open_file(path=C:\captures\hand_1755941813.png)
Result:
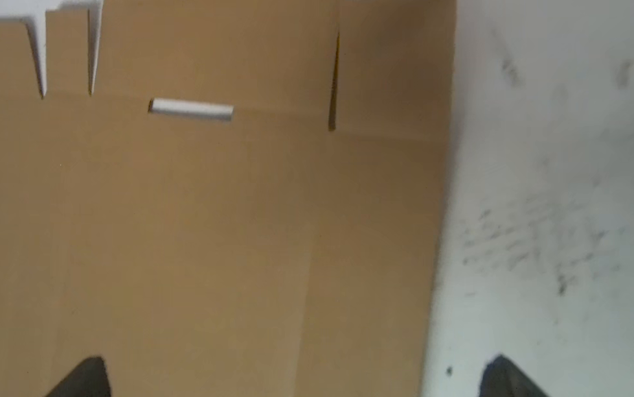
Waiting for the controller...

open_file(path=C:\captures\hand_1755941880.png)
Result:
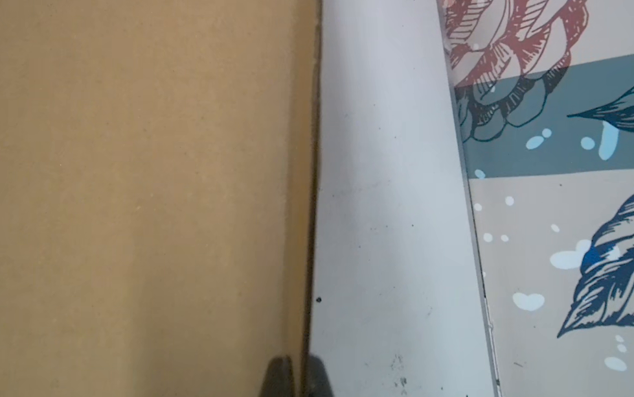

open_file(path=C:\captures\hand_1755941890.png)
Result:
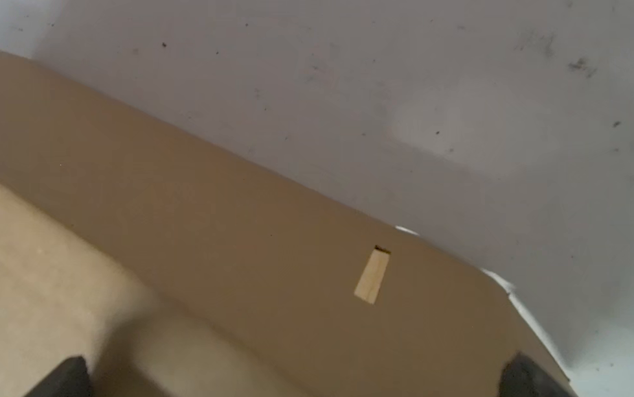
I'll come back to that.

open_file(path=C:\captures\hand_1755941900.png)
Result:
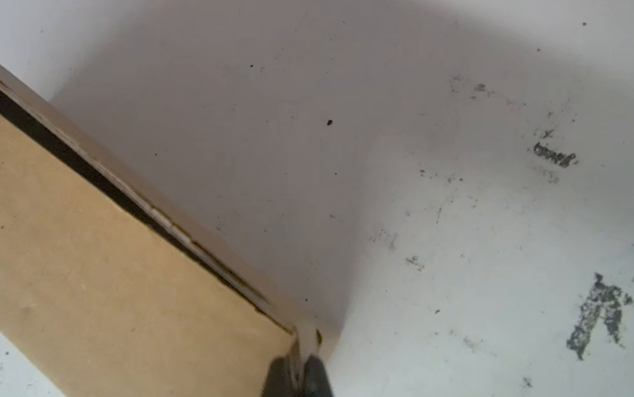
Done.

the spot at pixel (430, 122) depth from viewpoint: 309 mm
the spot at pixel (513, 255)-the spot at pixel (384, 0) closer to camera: the spot at pixel (513, 255)
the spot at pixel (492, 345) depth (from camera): 279 mm
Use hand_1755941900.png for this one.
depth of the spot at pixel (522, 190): 294 mm
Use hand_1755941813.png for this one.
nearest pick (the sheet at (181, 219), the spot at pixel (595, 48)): the spot at pixel (595, 48)
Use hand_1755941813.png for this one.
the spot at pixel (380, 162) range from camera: 168 mm
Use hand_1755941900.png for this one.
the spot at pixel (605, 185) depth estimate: 290 mm
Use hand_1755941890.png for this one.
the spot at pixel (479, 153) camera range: 229 mm
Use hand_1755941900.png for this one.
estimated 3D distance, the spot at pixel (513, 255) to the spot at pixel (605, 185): 74 mm
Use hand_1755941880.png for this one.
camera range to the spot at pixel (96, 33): 130 mm
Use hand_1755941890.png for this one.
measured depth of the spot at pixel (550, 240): 227 mm
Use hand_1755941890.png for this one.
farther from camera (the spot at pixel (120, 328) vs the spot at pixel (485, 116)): the spot at pixel (485, 116)
